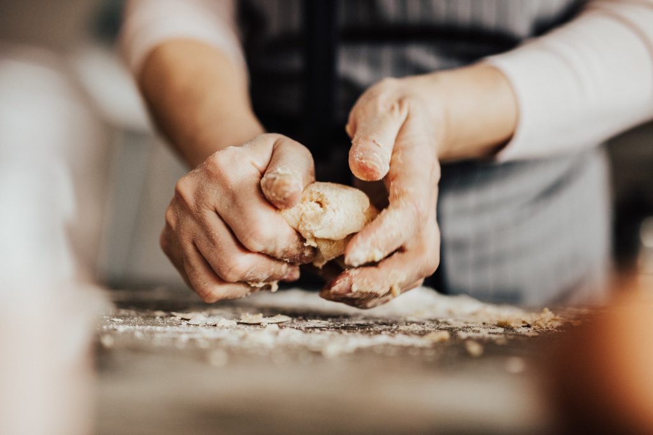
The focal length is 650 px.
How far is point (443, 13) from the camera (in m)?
0.516
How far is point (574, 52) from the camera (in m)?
0.475
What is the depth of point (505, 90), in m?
0.461
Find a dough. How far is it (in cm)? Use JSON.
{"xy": [329, 217], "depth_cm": 35.4}
